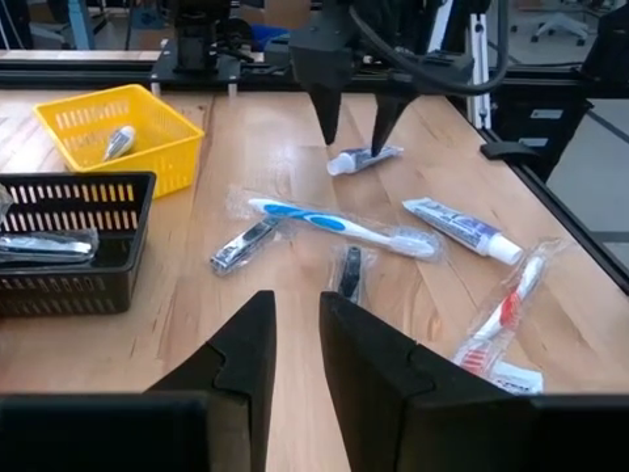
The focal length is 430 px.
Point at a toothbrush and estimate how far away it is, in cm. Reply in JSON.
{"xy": [416, 247], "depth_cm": 33.1}
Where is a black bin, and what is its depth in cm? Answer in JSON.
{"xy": [63, 201], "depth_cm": 33.0}
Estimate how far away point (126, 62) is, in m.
0.633
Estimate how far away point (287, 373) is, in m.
0.253
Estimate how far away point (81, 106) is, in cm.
43.4
